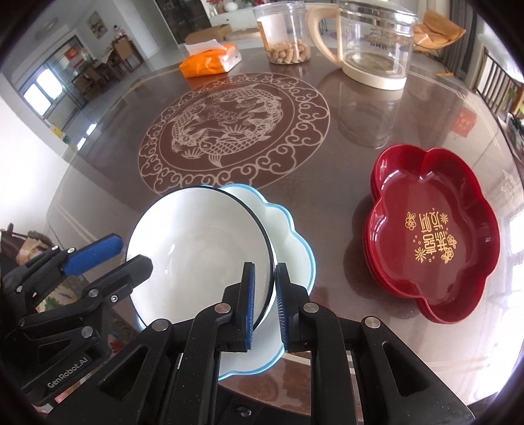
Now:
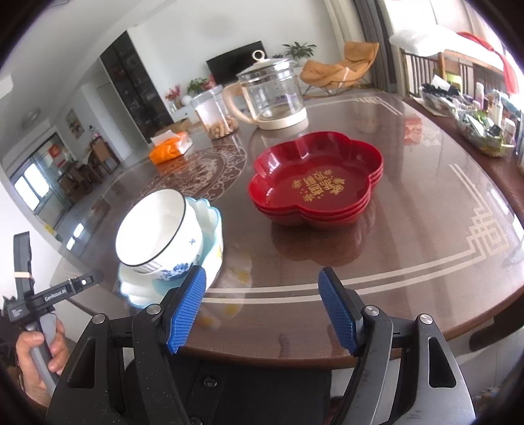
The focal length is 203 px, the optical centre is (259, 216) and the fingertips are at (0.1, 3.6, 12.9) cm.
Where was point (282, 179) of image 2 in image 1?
[395, 201]
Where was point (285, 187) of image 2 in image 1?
[397, 220]
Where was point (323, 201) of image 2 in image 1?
[433, 271]
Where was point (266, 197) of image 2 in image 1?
[375, 232]
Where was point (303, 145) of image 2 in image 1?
[430, 161]
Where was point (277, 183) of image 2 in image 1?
[389, 205]
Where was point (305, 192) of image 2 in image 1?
[419, 242]
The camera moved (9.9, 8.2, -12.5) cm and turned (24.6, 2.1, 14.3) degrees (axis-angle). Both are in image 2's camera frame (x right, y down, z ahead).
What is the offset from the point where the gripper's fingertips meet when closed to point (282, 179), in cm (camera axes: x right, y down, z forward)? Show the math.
Same point in image 1: (395, 201)
Lens distortion: too large to triangulate
Depth ~ 29.9 cm
Right of the camera = (x - centre x) * depth / focal length = (282 - 259) * 29.9 / 203 = 3.4 cm
Down from the camera = (y - centre y) * depth / focal length = (179 - 216) * 29.9 / 203 = -5.4 cm
Offset = (right, down, depth) - fingertips = (3.4, -5.4, 29.9) - (0.1, 3.6, 12.9) = (3.3, -9.0, 17.0) cm
Between the fingers? no
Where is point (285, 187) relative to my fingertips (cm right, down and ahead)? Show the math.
Same point in image 1: (397, 220)
Lens distortion: too large to triangulate
Depth ~ 28.5 cm
Right of the camera = (x - centre x) * depth / focal length = (285 - 259) * 28.5 / 203 = 3.7 cm
Down from the camera = (y - centre y) * depth / focal length = (187 - 216) * 28.5 / 203 = -4.1 cm
Offset = (right, down, depth) - fingertips = (3.7, -4.1, 28.5) - (0.1, 3.6, 12.9) = (3.6, -7.7, 15.6) cm
Between the fingers? no
